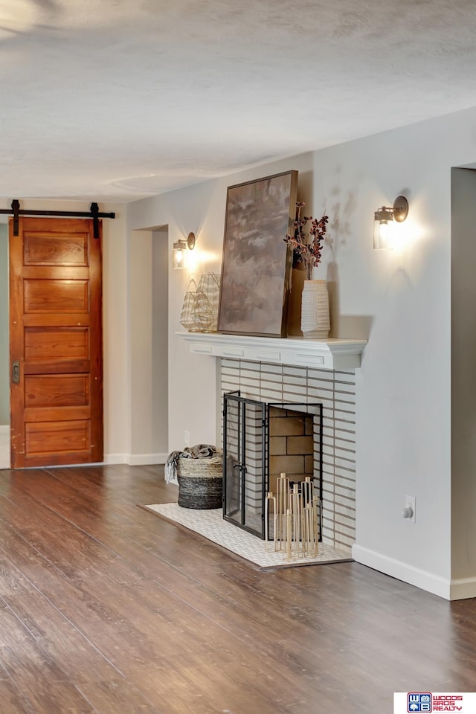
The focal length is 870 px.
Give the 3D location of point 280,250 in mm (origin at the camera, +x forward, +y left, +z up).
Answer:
(5289, -255, 647)

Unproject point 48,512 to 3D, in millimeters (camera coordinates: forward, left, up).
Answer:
(6027, 1308, -1077)

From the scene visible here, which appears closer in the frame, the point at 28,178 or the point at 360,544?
the point at 360,544

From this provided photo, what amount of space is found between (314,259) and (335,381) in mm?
727

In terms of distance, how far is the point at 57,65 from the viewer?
3277 mm

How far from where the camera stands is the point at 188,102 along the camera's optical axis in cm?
387

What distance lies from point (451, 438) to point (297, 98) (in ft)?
5.67

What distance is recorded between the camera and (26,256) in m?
7.68

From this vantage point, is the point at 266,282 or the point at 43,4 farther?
the point at 266,282

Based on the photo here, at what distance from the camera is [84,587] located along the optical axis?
4.34 m

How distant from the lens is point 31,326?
774cm

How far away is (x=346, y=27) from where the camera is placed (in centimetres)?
281

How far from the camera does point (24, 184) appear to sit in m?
6.70

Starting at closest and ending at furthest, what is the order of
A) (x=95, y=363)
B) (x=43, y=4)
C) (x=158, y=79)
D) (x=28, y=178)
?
(x=43, y=4)
(x=158, y=79)
(x=28, y=178)
(x=95, y=363)

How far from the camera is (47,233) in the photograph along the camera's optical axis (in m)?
7.75

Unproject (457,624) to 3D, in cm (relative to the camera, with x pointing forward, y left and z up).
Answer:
(380, -95, -117)

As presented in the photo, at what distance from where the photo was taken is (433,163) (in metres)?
4.21

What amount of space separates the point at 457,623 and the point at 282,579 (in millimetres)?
1003

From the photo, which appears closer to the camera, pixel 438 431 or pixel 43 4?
pixel 43 4

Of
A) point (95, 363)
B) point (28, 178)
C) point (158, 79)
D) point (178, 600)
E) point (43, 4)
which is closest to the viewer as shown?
point (43, 4)

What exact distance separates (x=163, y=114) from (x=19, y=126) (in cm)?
85

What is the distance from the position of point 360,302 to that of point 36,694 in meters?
2.68

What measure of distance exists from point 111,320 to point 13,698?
5244 millimetres
